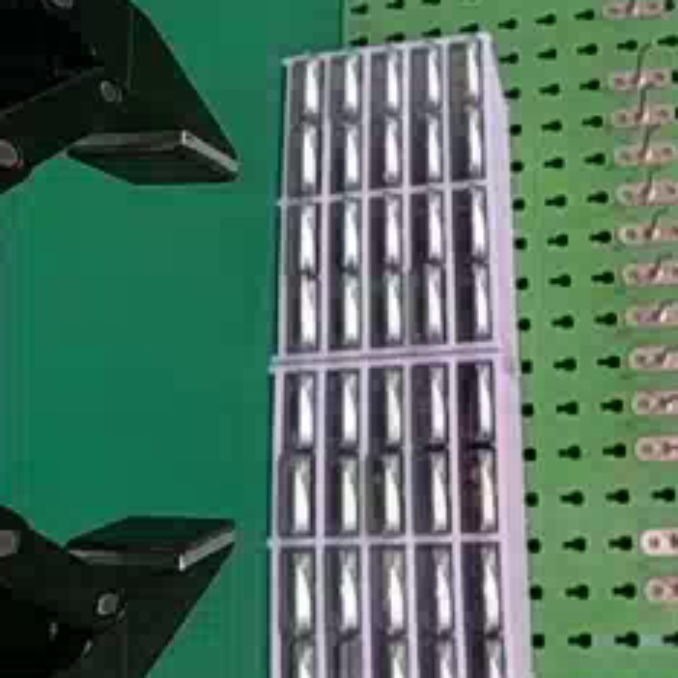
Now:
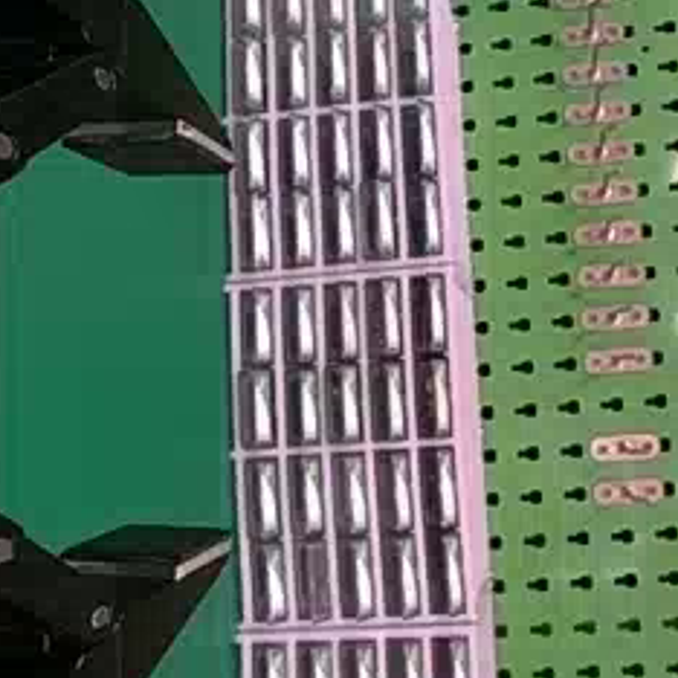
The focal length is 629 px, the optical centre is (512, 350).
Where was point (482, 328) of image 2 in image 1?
[528, 411]
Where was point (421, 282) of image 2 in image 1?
[469, 369]
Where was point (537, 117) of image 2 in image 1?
[587, 198]
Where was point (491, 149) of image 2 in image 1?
[540, 232]
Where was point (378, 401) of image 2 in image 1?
[421, 491]
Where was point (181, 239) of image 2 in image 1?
[230, 323]
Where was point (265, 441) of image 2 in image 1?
[302, 530]
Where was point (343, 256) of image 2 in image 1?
[390, 340]
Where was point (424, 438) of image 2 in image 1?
[468, 533]
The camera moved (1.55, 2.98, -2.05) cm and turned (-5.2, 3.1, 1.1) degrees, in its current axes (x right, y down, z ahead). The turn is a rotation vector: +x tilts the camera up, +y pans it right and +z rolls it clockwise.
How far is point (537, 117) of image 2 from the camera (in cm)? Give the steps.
In image 1: (587, 198)
Lens distortion: small
With the camera's turn undone = (587, 198) rotated by (5.2, -3.1, -1.1) degrees = (551, 136)
Disparity in y = 136 − 117 = 19 px
Pixels from centre = 136 − 350 = -214 px
Depth = (focal length × move down − pixels from centre × move ahead) / disparity = (629 × 2.98 − (-214) × (-2.05)) / 19 = (1874.42 − 438.7) / 19 = 1435.72 / 19 = 75.6 cm
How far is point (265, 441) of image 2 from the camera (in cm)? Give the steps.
In image 1: (302, 530)
Lens distortion: small
With the camera's turn undone = (302, 530) rotated by (5.2, -3.1, -1.1) degrees = (272, 477)
Disparity in y = 477 − 441 = 36 px
Pixels from centre = 477 − 350 = 127 px
Depth = (focal length × move down − pixels from centre × move ahead) / disparity = (629 × 2.98 − 127 × (-2.05)) / 36 = (1874.42 − (-260.35)) / 36 = 2134.77 / 36 = 59.3 cm
